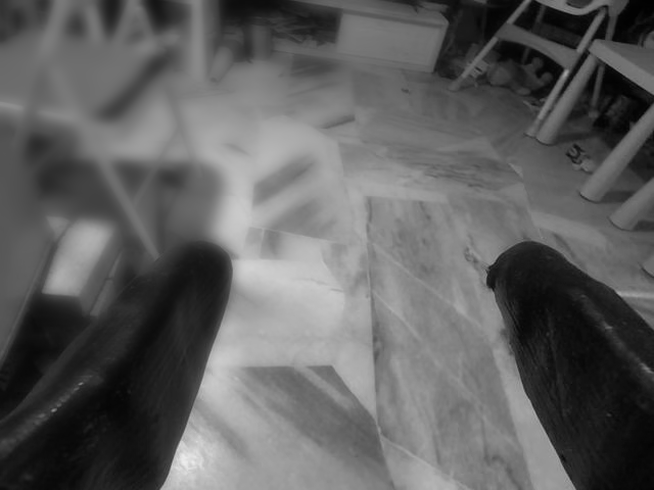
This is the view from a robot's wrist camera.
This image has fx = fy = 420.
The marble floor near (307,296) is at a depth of 1.08 m.
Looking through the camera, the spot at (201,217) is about 1.23 m away.
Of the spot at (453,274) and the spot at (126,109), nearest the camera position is the spot at (126,109).
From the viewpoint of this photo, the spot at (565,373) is 0.07 m away.
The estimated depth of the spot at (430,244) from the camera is 1.31 m.
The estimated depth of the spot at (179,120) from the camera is 1.23 m.
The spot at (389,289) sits 1.15 m from the camera.
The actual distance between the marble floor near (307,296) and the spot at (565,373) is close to 1.02 m.
